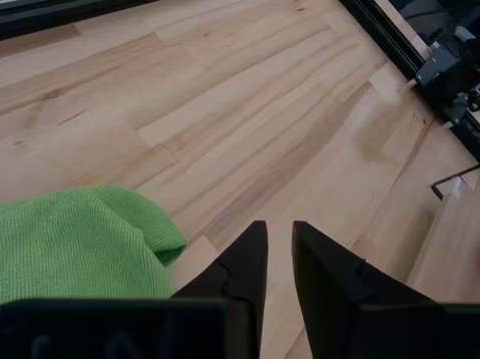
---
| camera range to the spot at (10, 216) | 22.3 centimeters. |
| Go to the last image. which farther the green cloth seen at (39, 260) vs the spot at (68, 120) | The spot at (68, 120). |
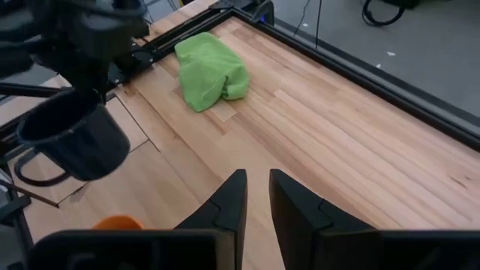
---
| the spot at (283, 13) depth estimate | 237.0 centimeters. |
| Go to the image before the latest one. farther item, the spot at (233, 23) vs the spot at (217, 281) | The spot at (233, 23). |
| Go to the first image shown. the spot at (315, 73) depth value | 49.7 centimeters. |
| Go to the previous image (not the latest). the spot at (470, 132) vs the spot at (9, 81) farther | The spot at (470, 132). |
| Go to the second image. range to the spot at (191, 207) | 40.5 centimeters. |
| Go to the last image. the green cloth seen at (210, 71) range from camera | 59.1 centimeters. |
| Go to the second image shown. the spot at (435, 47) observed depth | 188.2 centimeters. |
